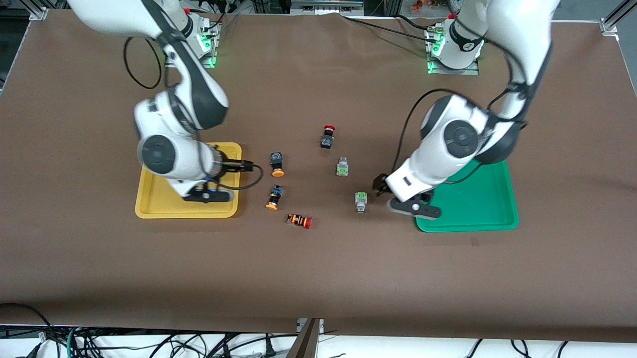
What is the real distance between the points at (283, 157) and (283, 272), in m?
0.384
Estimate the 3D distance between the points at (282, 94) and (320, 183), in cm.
37.7
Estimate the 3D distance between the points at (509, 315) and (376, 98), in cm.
83.1
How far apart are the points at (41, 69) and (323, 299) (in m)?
1.369
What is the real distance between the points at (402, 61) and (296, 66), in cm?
41.1
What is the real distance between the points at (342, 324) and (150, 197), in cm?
74.1
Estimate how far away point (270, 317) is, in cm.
96.7
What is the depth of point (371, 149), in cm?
114.3
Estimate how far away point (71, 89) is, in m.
1.227
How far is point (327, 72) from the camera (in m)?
1.233
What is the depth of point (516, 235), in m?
1.045
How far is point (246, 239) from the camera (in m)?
1.043
